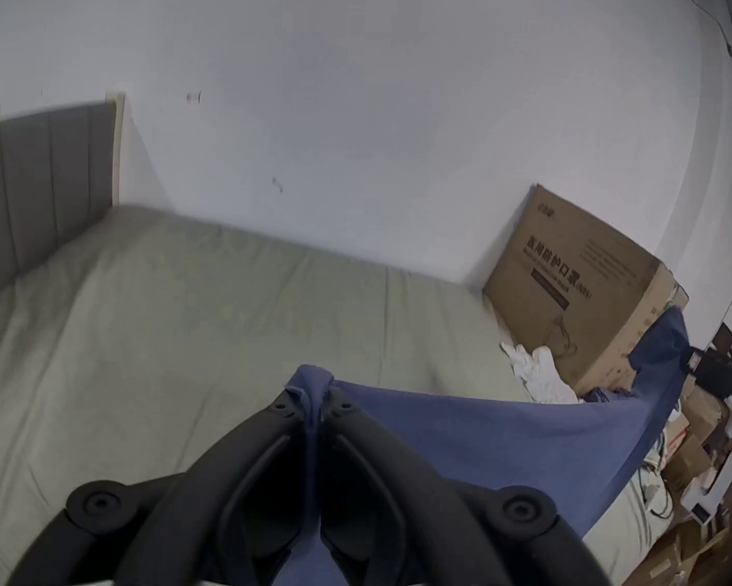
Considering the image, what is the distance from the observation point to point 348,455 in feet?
0.250

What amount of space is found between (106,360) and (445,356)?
2.448 ft

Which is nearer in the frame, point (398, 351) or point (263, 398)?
point (263, 398)

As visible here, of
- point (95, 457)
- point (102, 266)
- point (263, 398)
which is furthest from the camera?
point (102, 266)

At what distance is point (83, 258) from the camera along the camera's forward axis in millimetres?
485

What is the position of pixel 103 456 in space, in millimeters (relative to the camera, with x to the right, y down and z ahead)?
(-336, 238, 245)

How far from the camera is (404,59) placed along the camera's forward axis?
701mm

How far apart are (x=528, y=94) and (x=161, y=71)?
1.246 meters

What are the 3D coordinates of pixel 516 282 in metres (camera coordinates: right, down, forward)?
(0.592, -0.030, 1.068)

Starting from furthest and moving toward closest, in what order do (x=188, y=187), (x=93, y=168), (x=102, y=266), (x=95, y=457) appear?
(x=188, y=187) > (x=93, y=168) > (x=102, y=266) > (x=95, y=457)

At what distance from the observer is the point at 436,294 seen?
1.024 meters

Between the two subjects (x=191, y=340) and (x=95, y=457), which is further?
(x=191, y=340)

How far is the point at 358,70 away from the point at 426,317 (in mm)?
766

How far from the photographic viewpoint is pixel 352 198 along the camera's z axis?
0.940m

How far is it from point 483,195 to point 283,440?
3.664 ft

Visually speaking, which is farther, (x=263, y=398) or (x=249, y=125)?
(x=249, y=125)

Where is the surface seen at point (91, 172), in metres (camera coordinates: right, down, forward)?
(-0.791, -0.341, 0.544)

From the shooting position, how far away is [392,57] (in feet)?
2.276

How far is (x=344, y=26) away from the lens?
61.5 cm

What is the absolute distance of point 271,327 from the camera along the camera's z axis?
1.960ft

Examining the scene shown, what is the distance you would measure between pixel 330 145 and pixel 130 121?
0.693 metres

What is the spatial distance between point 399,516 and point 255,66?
0.974 metres

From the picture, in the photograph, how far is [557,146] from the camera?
3.049 feet
